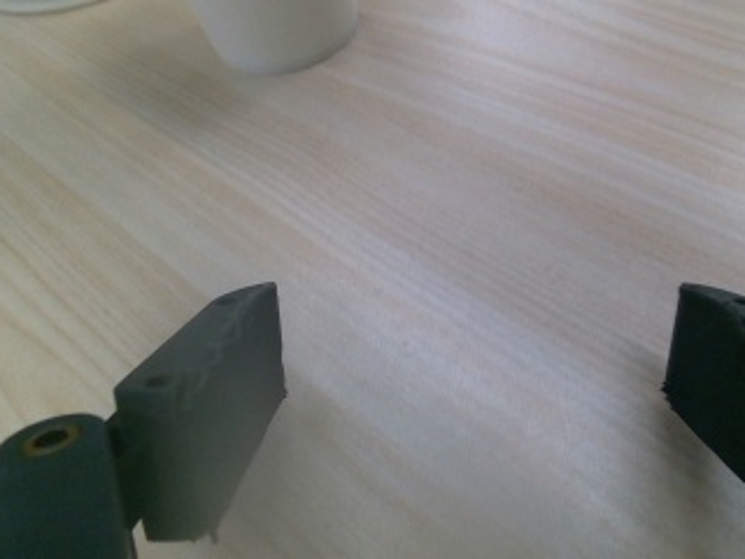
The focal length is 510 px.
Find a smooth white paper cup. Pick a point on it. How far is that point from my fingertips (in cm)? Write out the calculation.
Where the fingertips would meet: at (470, 308), depth ≈ 11.2 cm
Smooth white paper cup: at (271, 36), depth ≈ 17.0 cm
Forward = object depth - fingertip depth = 17.0 - 11.2 = 5.8 cm
Right of the fingertips ≈ -6.2 cm
Down from the fingertips ≈ -8.9 cm
Straight-line distance = sqrt(forward^2 + right^2 + down^2) = sqrt(5.8^2 + (-6.2)^2 + (-8.9)^2) = 12.3 cm
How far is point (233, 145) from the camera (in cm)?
15.9
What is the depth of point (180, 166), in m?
0.155
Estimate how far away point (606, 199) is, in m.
0.141
